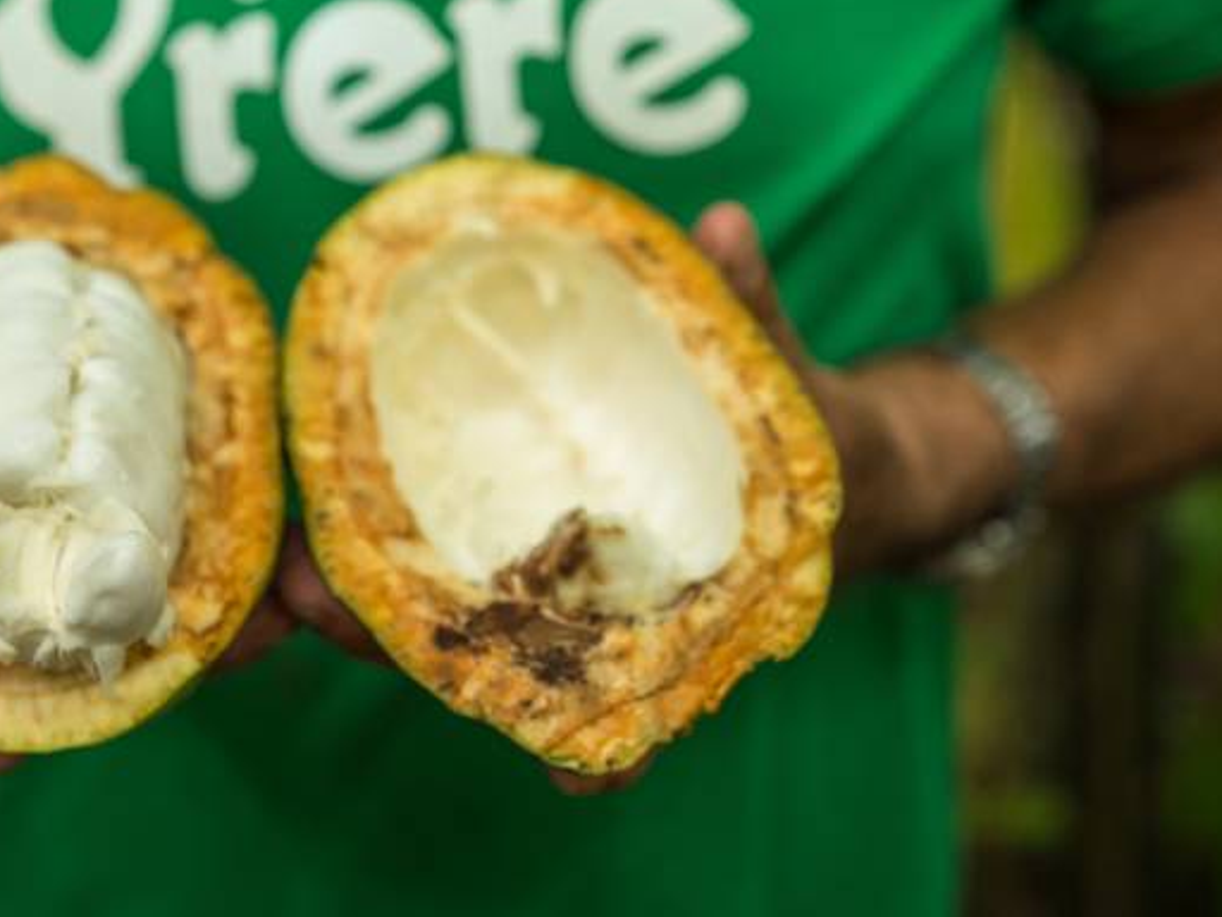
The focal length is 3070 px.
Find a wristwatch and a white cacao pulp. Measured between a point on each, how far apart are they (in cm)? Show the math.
Wristwatch: pixel (1027, 459), depth ≈ 87.4 cm
White cacao pulp: pixel (34, 457), depth ≈ 75.7 cm
Difference across the image ≈ 27.0 cm
Depth difference = 87.4 - 75.7 = 11.7 cm
Distance = √(difference across the image² + depth difference²) = √(27.0² + 11.7²) = 29.4 cm
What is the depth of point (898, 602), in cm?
92.6
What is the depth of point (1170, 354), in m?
0.917
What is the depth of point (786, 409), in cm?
77.9
